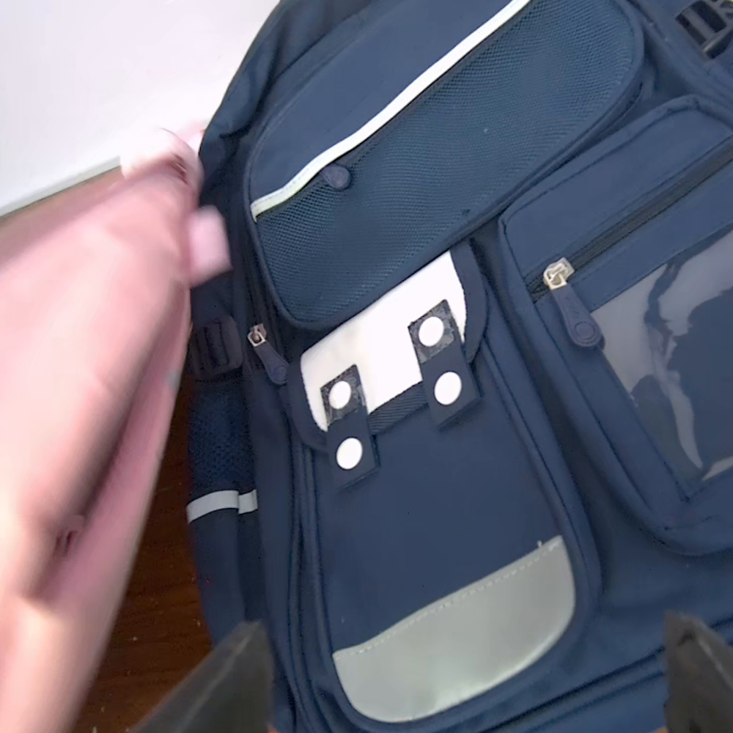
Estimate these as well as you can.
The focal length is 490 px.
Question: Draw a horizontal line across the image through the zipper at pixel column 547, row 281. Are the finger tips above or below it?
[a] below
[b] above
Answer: a

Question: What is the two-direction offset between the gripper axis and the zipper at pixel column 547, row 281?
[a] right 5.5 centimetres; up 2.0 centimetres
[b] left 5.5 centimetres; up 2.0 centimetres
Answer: a

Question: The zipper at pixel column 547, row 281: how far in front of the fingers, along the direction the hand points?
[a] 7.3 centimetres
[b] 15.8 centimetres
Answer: b

